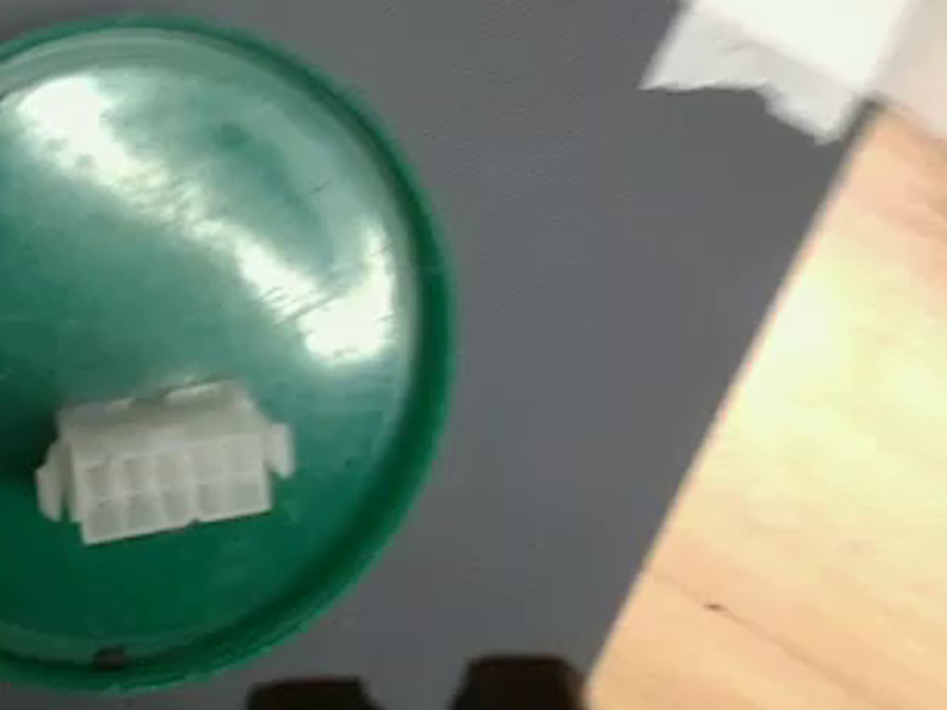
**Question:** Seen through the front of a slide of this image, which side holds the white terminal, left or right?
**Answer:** left

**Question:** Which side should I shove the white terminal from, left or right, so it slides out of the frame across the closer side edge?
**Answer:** right

